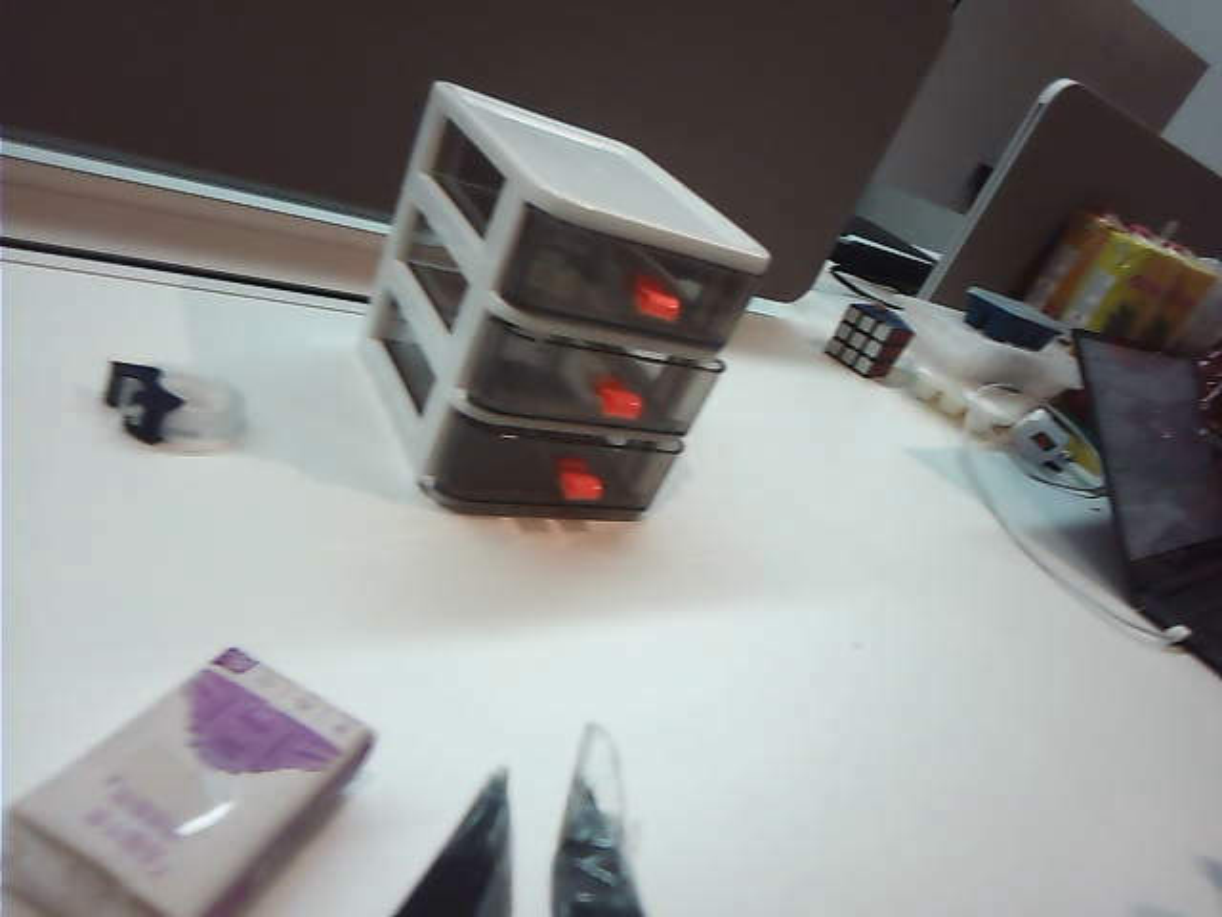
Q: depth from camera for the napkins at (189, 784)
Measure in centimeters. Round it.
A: The napkins at (189, 784) sits about 22 centimeters away.
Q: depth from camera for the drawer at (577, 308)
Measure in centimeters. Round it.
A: The drawer at (577, 308) sits about 39 centimeters away.
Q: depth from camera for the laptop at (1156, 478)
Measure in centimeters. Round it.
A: The laptop at (1156, 478) sits about 73 centimeters away.
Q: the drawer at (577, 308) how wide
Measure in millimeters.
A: My estimate is 40 millimeters.
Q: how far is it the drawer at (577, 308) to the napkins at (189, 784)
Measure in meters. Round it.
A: Around 0.25 meters, point to point.
